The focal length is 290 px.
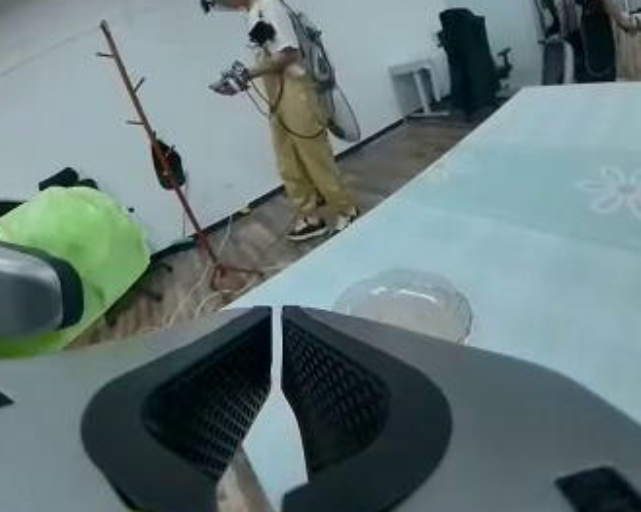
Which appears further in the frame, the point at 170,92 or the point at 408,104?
the point at 408,104

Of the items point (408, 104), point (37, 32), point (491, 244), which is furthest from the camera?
point (408, 104)

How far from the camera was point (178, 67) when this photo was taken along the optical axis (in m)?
2.11

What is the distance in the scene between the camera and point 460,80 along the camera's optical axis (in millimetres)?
2610

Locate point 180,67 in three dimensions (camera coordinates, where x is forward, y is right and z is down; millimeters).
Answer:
(2119, -1302, -1683)

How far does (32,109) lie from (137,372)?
316.0 centimetres

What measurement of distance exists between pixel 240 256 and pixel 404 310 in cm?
207.2

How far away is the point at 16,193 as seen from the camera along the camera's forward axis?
1.84 m

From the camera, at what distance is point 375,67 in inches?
122.30

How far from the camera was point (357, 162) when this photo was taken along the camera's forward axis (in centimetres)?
310.7

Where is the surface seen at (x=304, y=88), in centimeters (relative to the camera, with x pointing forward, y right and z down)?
(147.0, -7.3, -93.4)

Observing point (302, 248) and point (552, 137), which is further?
point (302, 248)

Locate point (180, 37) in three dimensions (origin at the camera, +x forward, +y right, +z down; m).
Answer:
(2.002, -1.303, -1.955)

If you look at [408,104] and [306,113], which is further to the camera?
[408,104]

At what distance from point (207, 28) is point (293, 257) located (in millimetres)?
2304

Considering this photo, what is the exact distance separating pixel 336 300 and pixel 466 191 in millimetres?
327

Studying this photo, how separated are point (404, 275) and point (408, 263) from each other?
0.04 m

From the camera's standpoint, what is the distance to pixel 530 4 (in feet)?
7.78

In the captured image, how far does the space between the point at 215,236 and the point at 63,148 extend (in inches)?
65.16

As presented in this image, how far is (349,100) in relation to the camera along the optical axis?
3.11m

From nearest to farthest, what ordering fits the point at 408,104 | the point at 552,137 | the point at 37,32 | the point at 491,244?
the point at 491,244, the point at 552,137, the point at 37,32, the point at 408,104

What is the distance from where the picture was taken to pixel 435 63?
2.97 m

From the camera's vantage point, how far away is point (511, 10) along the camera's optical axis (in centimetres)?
259.4
